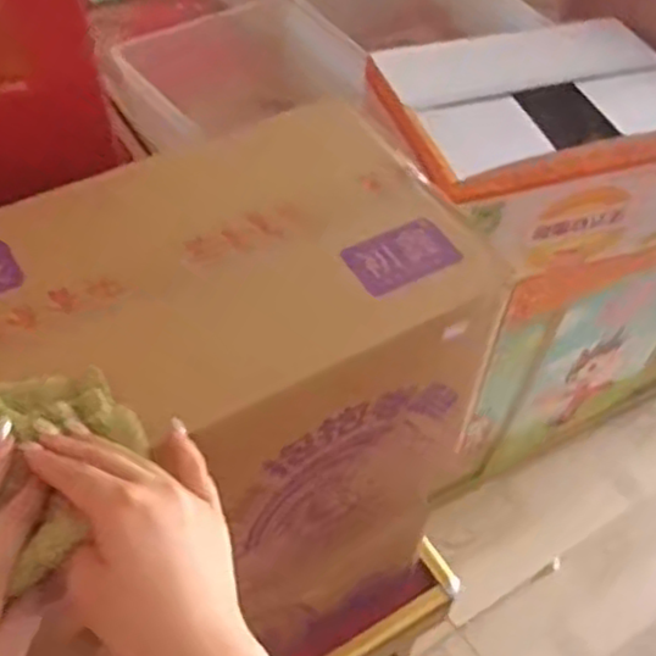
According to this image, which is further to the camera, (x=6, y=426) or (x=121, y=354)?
(x=121, y=354)

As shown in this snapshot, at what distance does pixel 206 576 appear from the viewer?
1.201 feet

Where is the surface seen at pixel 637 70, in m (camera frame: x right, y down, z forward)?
(0.399, -0.331, 1.040)

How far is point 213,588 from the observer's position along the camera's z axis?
0.37 meters

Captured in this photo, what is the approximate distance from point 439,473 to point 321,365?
0.837 feet

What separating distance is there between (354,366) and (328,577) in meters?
0.29

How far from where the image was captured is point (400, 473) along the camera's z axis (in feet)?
2.13

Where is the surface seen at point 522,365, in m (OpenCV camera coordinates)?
(0.319, 0.062, 1.301)

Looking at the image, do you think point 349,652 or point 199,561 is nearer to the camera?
point 199,561

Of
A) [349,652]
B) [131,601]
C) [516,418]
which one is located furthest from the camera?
[516,418]

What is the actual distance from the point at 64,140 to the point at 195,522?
1.182ft

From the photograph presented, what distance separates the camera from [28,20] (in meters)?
0.55

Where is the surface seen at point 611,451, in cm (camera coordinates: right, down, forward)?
(61.2, 26.8, 169.3)

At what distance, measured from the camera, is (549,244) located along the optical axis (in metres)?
1.00

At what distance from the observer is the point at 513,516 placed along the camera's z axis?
5.313ft

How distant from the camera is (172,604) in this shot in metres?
0.36

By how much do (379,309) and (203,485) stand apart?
16.6 cm

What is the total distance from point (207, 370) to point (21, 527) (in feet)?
0.47

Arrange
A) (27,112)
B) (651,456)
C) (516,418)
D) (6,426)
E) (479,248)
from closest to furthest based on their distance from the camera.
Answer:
(6,426), (479,248), (27,112), (516,418), (651,456)

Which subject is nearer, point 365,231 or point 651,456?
point 365,231

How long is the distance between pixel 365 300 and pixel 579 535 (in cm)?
125.1

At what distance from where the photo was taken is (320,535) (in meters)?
0.65

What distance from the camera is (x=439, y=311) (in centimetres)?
51.1
